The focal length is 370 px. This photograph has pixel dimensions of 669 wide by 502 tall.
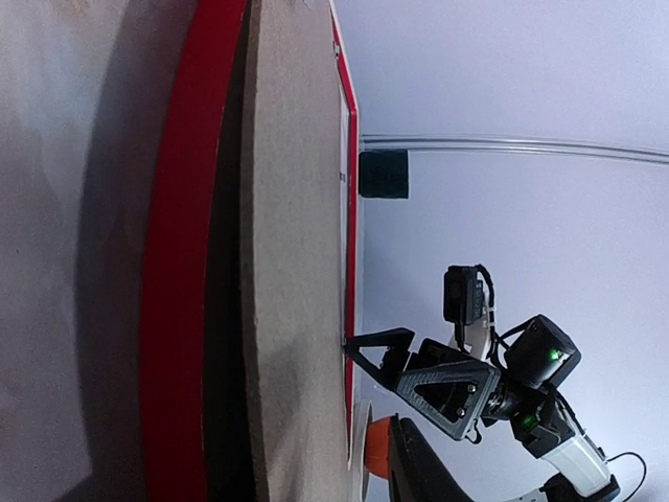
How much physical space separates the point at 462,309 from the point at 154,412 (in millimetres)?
294

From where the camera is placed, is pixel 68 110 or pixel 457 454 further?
pixel 457 454

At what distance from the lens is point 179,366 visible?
0.293 ft

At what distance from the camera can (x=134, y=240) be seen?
91mm

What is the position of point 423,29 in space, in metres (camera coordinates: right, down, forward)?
(0.122, -0.306, 0.437)

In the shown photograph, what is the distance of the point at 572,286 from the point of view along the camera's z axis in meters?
0.716

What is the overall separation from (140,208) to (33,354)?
0.167 feet

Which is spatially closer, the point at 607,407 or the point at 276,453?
the point at 276,453

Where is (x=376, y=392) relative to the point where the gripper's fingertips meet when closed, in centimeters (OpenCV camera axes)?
(8.8, 25.2, 65.9)

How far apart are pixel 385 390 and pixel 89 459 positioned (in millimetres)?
747

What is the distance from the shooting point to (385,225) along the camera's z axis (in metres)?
0.807

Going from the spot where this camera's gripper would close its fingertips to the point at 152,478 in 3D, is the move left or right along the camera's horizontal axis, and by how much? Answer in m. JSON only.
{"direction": "left", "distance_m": 0.055}

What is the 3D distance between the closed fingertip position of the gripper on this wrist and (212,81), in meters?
0.111

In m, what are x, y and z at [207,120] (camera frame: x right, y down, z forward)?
(-0.037, -0.038, 0.099)

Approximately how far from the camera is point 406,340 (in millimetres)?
355

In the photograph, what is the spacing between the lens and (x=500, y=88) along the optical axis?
56.9cm

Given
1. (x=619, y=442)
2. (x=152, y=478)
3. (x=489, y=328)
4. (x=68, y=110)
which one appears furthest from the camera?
(x=619, y=442)

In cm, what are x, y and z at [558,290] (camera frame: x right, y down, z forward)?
(50.0, 8.6, 72.1)

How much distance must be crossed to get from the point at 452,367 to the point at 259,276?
0.859 feet

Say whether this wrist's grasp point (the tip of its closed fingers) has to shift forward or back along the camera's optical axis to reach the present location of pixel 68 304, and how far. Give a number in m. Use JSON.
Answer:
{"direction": "back", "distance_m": 0.028}

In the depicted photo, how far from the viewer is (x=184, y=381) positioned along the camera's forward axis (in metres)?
0.089

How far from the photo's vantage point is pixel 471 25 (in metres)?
0.415

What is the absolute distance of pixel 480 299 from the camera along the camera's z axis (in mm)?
331

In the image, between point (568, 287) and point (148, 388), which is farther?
point (568, 287)

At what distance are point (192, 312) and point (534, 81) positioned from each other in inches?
25.79

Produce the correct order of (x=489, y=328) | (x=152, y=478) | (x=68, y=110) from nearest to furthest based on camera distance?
(x=68, y=110)
(x=152, y=478)
(x=489, y=328)

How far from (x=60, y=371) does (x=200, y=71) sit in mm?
95
